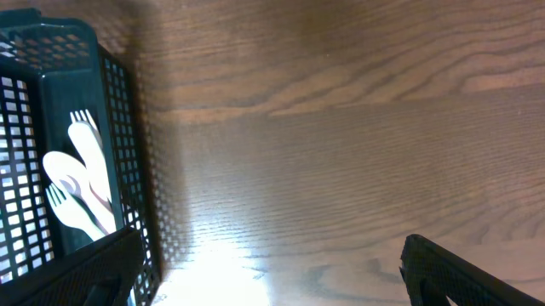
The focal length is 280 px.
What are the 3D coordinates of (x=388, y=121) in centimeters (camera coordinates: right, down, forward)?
(13.6, -3.5, 31.6)

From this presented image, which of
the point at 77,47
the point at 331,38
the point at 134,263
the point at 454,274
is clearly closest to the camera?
the point at 454,274

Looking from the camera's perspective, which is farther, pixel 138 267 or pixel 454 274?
pixel 138 267

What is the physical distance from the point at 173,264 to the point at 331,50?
0.307 m

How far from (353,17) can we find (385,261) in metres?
0.284

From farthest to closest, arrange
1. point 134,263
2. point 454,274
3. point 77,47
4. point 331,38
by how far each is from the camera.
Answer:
point 331,38
point 77,47
point 134,263
point 454,274

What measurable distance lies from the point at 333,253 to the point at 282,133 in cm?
15.2

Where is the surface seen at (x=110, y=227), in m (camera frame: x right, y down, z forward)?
(-0.171, 0.081, 0.294)

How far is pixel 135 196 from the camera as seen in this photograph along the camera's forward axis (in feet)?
0.911

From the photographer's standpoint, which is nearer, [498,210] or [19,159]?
[19,159]

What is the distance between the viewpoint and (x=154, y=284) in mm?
305

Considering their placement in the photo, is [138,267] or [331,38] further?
[331,38]

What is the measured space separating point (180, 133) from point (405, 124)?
25.7cm

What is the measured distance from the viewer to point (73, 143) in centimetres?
29.3

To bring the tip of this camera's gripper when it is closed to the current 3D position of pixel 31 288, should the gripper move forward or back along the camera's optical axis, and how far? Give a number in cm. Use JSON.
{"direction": "back", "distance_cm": 3.8}

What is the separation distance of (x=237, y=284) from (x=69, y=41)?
30.0 cm

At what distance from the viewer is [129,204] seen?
256 mm

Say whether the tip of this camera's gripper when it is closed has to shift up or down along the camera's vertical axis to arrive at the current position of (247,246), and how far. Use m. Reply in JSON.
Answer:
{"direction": "down", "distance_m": 0.075}

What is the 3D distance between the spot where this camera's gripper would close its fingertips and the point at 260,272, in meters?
0.250

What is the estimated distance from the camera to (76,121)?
0.297 m

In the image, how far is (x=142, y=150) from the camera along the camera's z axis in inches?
12.35

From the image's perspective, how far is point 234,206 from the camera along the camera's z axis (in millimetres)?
318

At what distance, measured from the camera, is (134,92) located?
31.2cm

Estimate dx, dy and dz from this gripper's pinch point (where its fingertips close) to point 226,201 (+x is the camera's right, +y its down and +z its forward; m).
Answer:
(-0.049, 0.023, 0.223)

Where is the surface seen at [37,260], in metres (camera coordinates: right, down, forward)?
(-0.235, 0.110, 0.276)

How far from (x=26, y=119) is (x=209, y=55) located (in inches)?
7.97

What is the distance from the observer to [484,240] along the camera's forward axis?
32.1 cm
